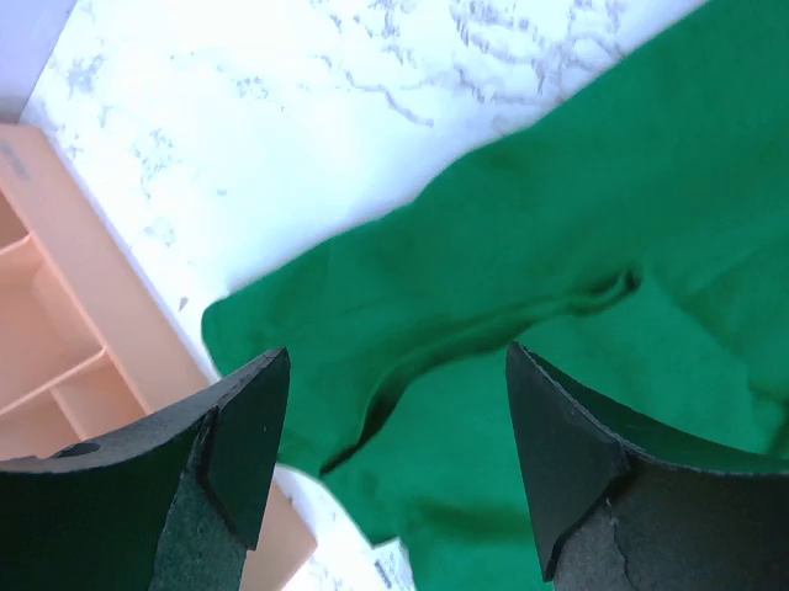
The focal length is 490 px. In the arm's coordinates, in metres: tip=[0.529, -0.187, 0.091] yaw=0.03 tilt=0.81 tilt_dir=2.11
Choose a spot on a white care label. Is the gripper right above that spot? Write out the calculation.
White care label: pixel (390, 557)
Spot straight below the gripper: (462, 317)
Error right in the image: about -0.040 m
Error up in the image: about -0.137 m
Image right, in the arm's axes = (cos(yaw), sin(yaw)) = (cos(0.03), sin(0.03)) = (1.000, 0.030)
Image up, in the arm's axes = (-sin(yaw), cos(yaw)) = (-0.030, 1.000)
Move = error right * image right + error up * image up = -0.040 * (1.000, 0.030) + (-0.137) * (-0.030, 1.000) = (-0.036, -0.138) m
Target = tip + move = (0.529, -0.187) + (-0.036, -0.138) = (0.493, -0.325) m
Length of the move = sqrt((-0.036)^2 + (-0.138)^2) = 0.143 m
Lined up (within 0.02 m)? 0.143 >= 0.02, so no
